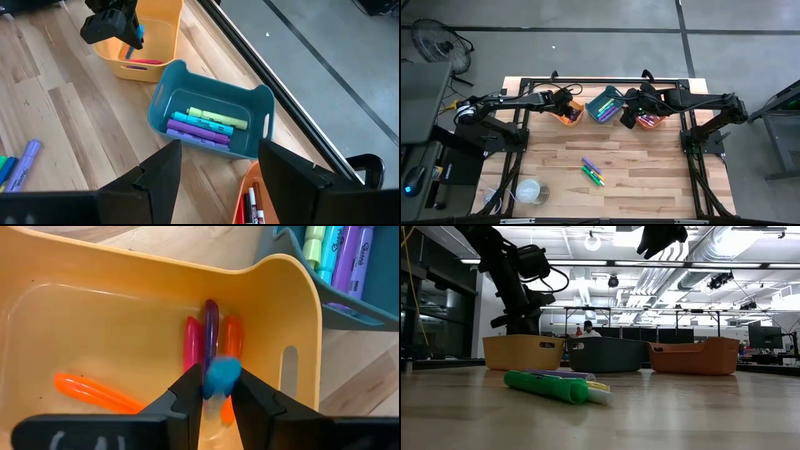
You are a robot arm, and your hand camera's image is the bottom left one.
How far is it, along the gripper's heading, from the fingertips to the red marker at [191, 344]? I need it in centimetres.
about 5 cm
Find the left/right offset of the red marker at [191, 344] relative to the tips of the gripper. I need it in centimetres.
left by 2 cm
